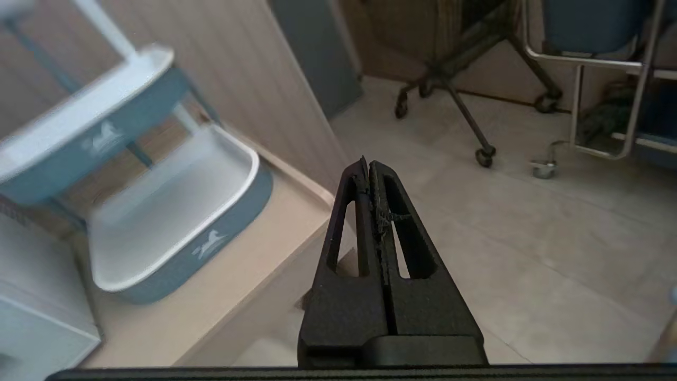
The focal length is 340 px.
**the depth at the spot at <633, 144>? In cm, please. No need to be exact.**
116 cm

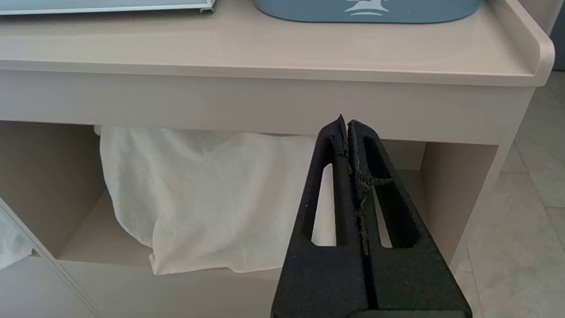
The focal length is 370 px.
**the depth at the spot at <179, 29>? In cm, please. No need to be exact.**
51 cm

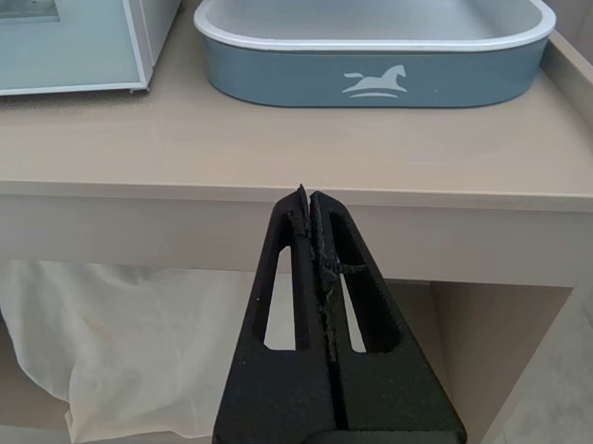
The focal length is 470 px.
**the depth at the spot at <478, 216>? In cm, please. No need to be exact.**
36 cm

